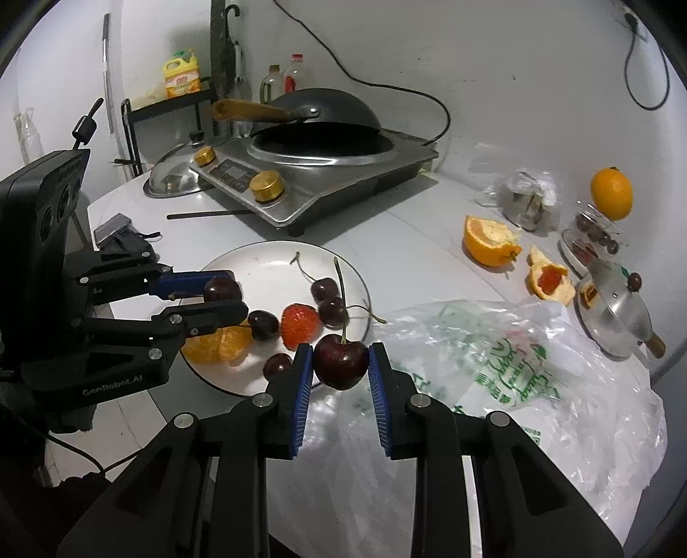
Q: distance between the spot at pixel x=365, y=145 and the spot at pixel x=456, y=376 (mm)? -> 377
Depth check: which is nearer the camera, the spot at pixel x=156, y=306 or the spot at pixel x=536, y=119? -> spot at pixel x=156, y=306
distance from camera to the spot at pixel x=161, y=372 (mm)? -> 97
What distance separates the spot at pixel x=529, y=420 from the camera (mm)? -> 181
